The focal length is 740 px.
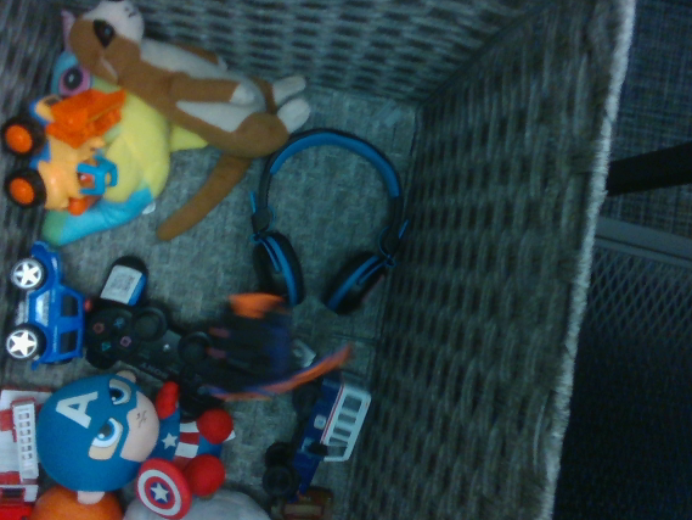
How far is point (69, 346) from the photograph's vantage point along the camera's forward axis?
0.42 meters

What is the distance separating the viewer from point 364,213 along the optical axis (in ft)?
1.45

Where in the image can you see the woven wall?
(485, 267)

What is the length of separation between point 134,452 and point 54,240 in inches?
4.87

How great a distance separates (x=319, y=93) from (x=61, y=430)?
0.768 feet

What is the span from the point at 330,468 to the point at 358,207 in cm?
15.8

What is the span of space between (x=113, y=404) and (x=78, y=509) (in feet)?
0.20

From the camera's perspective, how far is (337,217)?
441 mm

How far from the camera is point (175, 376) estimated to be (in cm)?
42.4

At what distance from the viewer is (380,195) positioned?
0.44 m

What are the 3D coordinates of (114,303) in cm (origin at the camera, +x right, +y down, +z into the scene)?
(-13.1, 2.5, 42.3)

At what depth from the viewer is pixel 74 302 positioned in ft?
1.37

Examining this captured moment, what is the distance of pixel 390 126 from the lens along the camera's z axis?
0.44 m

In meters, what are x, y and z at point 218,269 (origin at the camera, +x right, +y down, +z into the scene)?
(-0.075, 0.006, 0.438)

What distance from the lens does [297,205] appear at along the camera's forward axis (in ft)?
1.44
